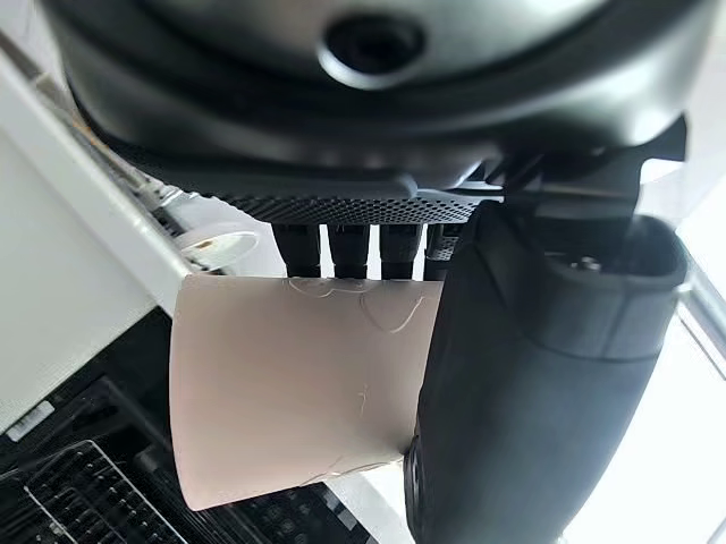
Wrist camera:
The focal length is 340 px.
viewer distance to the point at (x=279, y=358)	11.3 cm
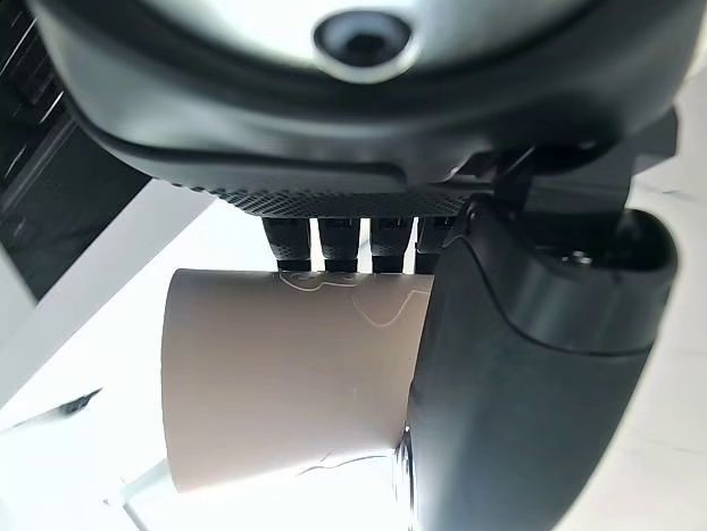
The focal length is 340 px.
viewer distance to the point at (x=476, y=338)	6.4 cm
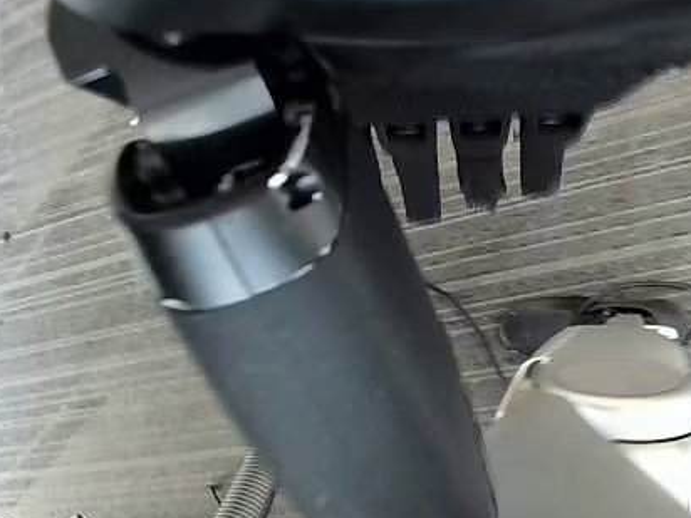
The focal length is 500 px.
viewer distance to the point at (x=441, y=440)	8.7 cm
